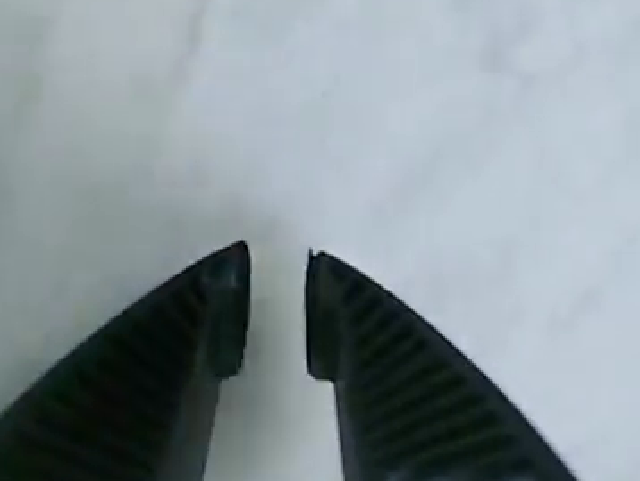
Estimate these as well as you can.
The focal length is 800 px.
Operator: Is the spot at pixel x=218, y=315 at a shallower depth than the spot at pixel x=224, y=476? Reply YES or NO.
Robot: YES
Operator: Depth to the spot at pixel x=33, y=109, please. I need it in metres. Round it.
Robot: 0.16
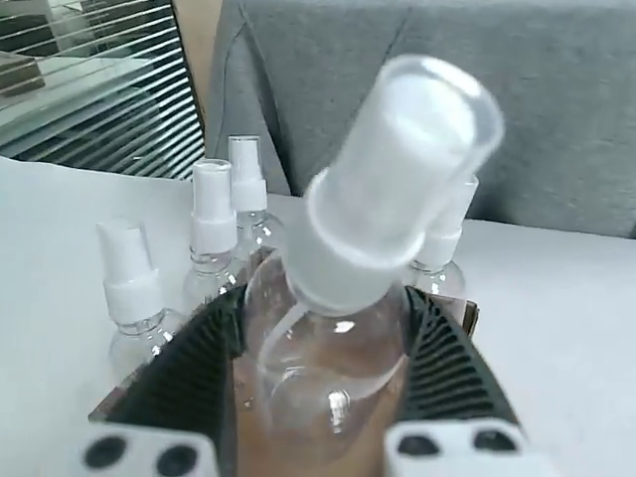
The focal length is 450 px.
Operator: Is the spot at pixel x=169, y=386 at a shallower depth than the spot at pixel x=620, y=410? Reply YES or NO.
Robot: YES
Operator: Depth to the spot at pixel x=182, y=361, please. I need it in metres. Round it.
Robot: 0.10
